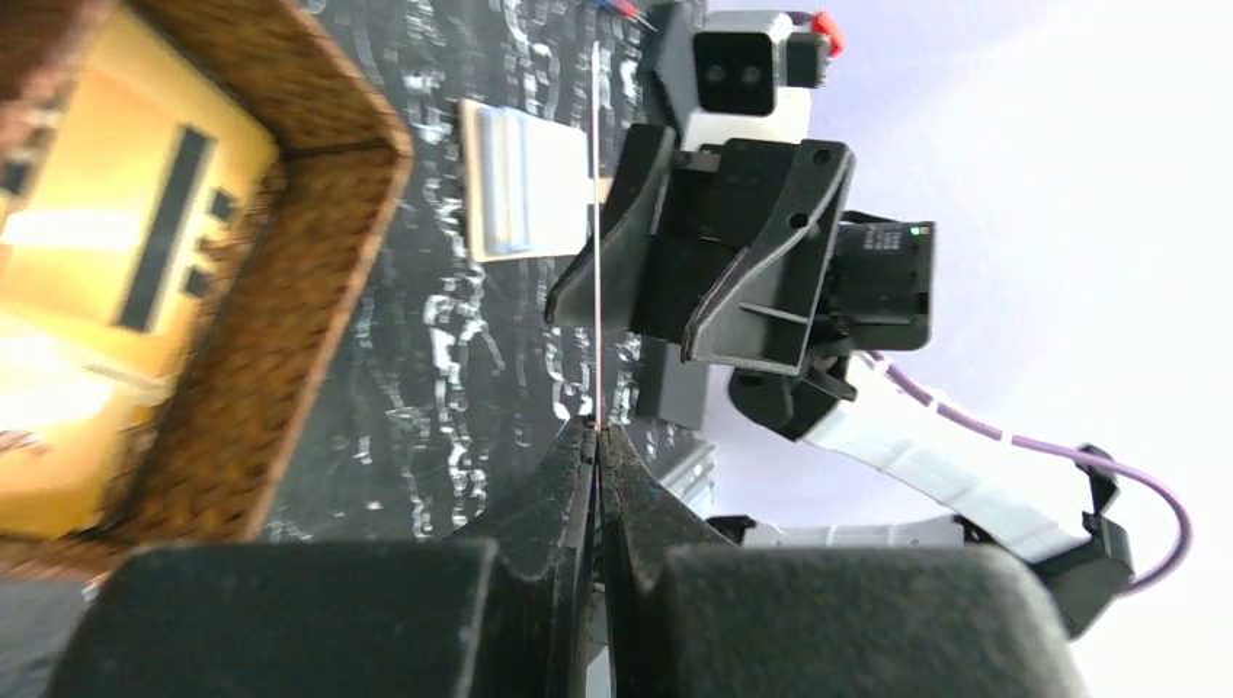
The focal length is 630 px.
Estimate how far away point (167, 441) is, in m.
0.251
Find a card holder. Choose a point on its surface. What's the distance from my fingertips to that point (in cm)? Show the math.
Where the fingertips would meet: pixel (595, 430), depth ≈ 14.9 cm
Card holder: pixel (516, 182), depth ≈ 43.2 cm
Forward = object depth − fingertip depth = 43.2 − 14.9 = 28.3 cm
Right of the fingertips ≈ -5.8 cm
Down from the fingertips ≈ -13.6 cm
Total distance = √(forward² + right² + down²) = √(28.3² + (-5.8)² + (-13.6)²) = 31.9 cm
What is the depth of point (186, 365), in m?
0.254
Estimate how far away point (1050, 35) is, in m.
0.680
